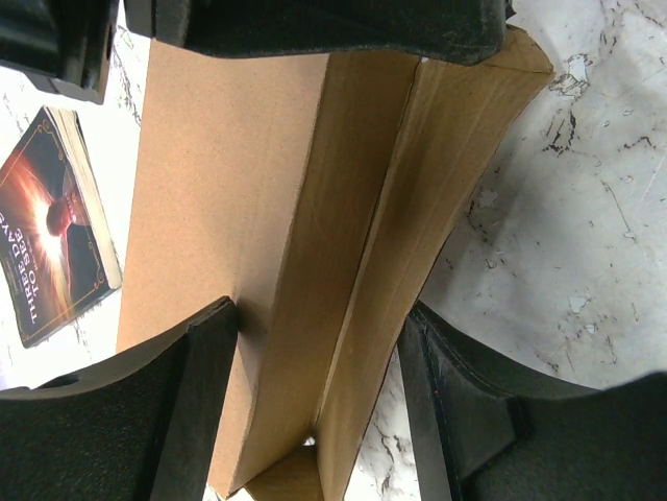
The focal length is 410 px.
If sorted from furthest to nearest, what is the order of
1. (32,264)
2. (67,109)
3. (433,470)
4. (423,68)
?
(32,264) > (67,109) > (423,68) > (433,470)

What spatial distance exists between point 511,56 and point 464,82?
15mm

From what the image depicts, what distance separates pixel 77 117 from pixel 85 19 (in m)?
0.303

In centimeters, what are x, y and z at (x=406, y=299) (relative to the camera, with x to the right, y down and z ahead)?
(2.3, 1.4, 13.4)

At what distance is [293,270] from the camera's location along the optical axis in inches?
5.17

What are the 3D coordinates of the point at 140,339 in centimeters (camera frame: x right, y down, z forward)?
(-8.7, 3.7, 17.9)

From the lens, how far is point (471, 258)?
5.74 inches

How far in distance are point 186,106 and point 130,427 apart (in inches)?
4.53

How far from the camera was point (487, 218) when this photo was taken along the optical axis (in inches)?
5.56

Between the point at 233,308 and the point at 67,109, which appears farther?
the point at 67,109

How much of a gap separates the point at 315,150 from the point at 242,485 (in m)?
0.133

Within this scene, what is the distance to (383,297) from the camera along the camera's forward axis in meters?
0.144

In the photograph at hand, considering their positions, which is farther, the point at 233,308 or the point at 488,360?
the point at 233,308

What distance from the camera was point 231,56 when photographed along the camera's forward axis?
0.085 m

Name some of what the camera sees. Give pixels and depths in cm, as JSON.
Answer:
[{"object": "box", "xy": [271, 188], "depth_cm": 12.7}]

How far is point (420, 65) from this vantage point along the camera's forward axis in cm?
12.9

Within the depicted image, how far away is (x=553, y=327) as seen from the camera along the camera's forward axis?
5.20 inches

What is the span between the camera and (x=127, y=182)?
27.7 cm
